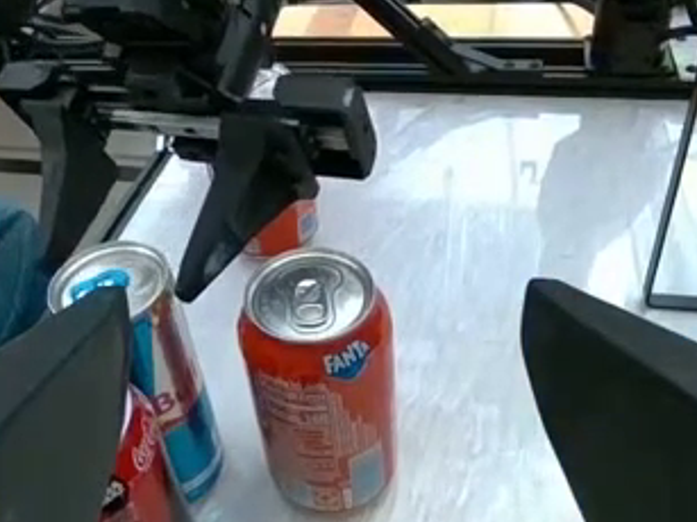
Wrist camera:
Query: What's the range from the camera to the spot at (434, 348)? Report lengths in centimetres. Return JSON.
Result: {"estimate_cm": 46.0}
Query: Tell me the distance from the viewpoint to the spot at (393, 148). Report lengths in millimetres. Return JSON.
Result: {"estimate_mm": 609}
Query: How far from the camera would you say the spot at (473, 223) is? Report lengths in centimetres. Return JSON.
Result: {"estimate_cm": 54.3}
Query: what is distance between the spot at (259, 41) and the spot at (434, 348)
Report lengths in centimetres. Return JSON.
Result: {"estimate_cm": 22.5}
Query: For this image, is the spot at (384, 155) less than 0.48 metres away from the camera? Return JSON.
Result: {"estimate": false}
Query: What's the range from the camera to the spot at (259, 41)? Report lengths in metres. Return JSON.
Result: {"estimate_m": 0.318}
